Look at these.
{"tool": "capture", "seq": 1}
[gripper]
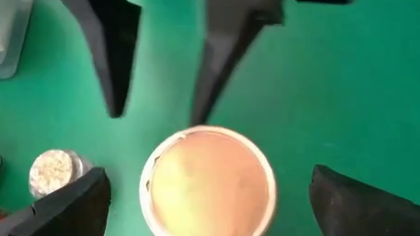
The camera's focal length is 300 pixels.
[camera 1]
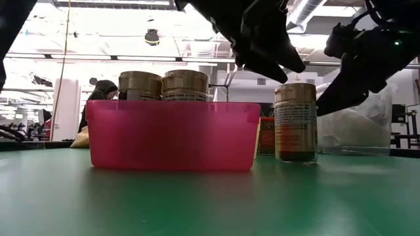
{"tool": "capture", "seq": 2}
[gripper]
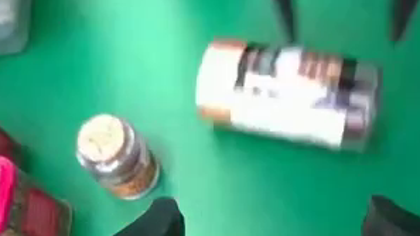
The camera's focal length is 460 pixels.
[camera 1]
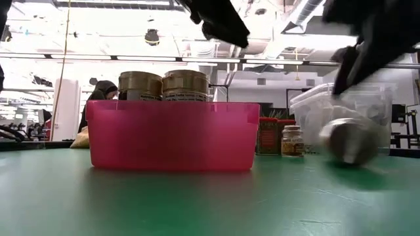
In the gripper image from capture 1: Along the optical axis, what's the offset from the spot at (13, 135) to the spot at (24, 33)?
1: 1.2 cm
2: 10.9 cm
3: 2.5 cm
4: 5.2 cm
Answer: 4: 5.2 cm
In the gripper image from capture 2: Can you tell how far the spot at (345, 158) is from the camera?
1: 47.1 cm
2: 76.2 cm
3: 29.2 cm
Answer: 3: 29.2 cm
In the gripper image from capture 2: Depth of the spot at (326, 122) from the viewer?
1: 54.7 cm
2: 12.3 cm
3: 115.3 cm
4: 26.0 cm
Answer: 4: 26.0 cm
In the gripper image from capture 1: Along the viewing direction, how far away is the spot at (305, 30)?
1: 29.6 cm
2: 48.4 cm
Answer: 1: 29.6 cm
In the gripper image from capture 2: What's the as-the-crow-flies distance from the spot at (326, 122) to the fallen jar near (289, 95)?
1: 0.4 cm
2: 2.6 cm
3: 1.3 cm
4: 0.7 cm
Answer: 2: 2.6 cm
